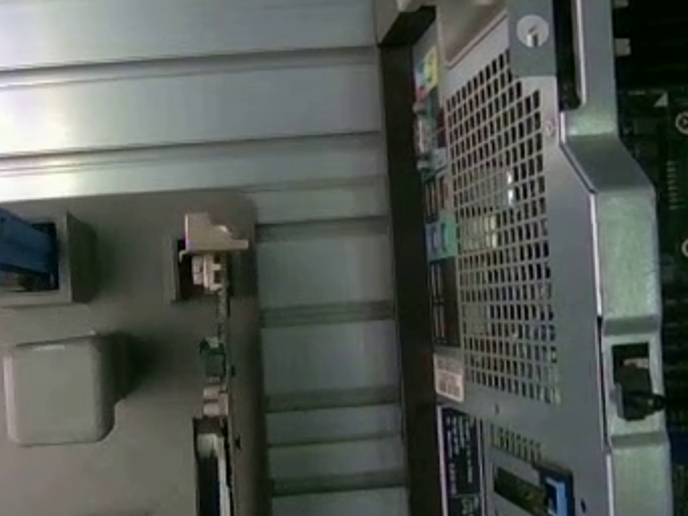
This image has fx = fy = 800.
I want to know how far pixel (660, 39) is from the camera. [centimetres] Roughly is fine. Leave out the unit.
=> 38
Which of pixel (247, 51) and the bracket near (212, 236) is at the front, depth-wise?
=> bracket near (212, 236)
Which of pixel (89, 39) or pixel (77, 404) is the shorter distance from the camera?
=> pixel (77, 404)
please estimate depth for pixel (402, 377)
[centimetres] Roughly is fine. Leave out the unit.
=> 36
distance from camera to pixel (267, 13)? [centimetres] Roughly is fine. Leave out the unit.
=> 38
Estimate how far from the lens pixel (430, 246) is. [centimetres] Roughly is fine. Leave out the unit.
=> 36
